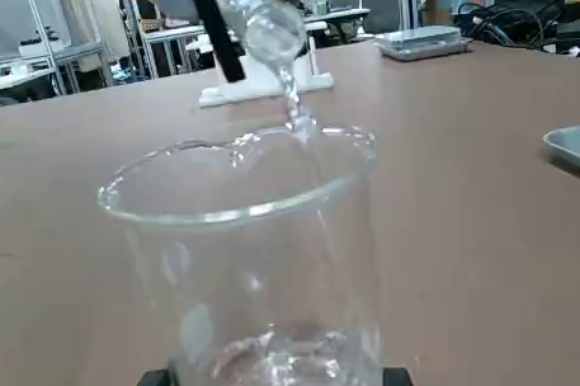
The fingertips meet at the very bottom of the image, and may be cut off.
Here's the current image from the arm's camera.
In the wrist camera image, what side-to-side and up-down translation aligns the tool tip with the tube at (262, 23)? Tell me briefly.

You'd go 1.4cm to the left and 13.3cm up.

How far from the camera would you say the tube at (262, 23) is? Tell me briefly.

That's 23.4cm.

